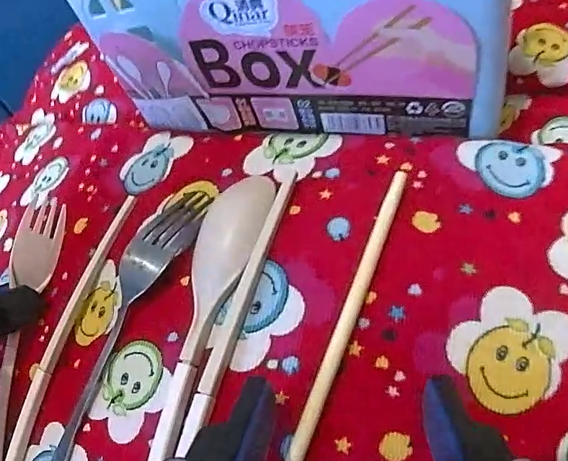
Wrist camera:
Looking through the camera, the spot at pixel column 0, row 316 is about 0.17 m away.
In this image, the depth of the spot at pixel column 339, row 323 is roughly 0.13 m.
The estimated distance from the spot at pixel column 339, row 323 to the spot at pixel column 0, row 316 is 0.15 m.
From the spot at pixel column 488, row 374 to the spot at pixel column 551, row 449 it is 0.03 m.
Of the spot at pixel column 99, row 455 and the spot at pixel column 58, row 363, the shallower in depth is the spot at pixel column 99, row 455.
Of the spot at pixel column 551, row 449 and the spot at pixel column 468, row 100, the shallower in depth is the spot at pixel column 551, row 449.
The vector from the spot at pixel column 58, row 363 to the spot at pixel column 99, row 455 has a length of 0.05 m.
